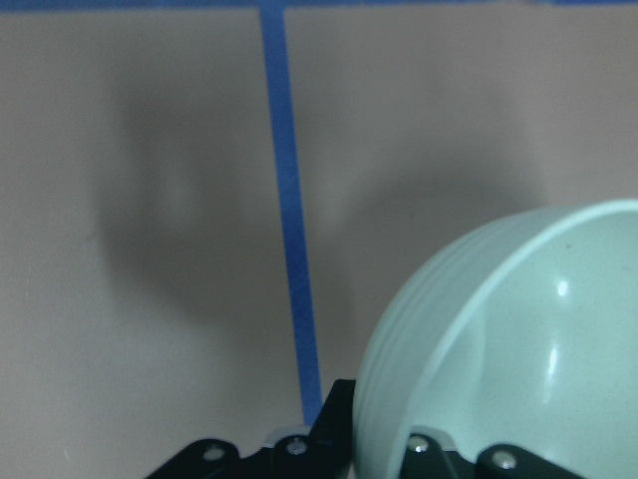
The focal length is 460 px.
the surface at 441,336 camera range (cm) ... 11
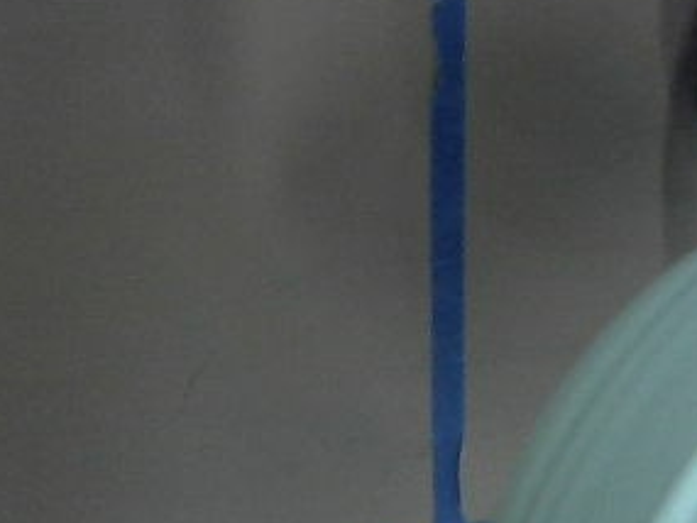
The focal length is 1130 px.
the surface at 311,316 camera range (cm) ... 29
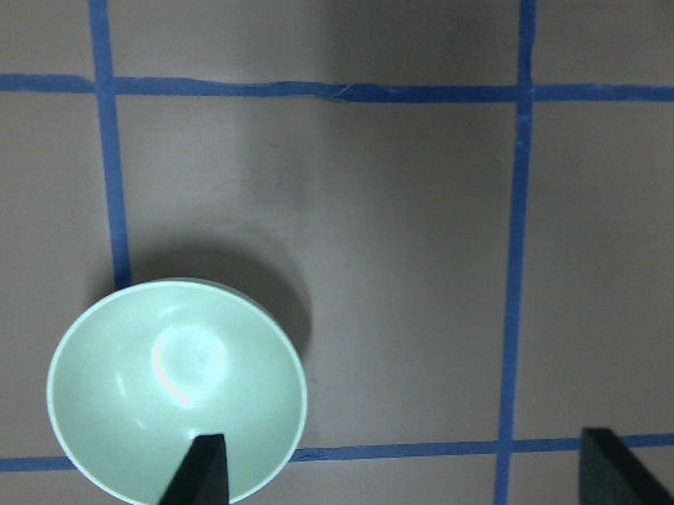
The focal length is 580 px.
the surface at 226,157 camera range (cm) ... 34
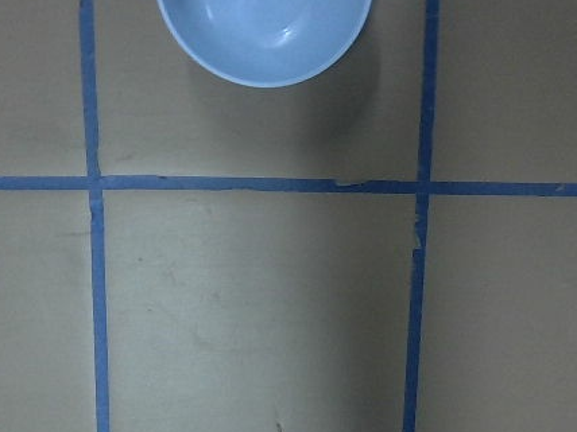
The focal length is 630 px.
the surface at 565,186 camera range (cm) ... 47
